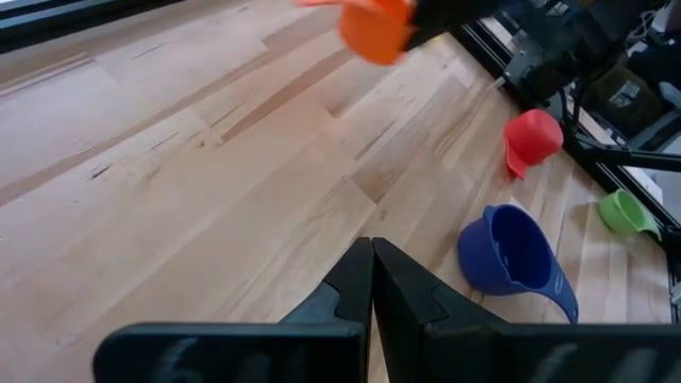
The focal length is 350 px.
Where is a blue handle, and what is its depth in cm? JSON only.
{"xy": [557, 290], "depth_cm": 32.3}
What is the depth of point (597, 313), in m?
0.43
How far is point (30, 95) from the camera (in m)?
0.23
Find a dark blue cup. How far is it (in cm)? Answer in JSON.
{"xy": [521, 272], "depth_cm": 35.2}
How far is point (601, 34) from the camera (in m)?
0.45
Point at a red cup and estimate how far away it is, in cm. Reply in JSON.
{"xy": [533, 133], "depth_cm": 47.4}
